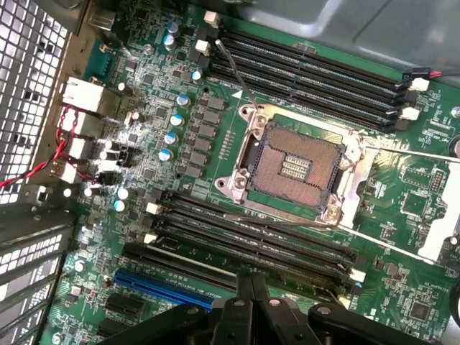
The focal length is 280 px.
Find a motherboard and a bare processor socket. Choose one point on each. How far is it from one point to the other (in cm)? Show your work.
Motherboard: at (180, 108), depth: about 20.9 cm
Bare processor socket: at (293, 167), depth: about 20.7 cm
Offset across the image: about 9.4 cm
Depth offset = 20.9 - 20.7 = 0.2 cm
Straight-line distance = sqrt(offset across the image^2 + depth offset^2) = sqrt(9.4^2 + 0.2^2) = 9.4 cm
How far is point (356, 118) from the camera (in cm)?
20.2
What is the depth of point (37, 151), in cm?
17.7
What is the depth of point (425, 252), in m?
0.16
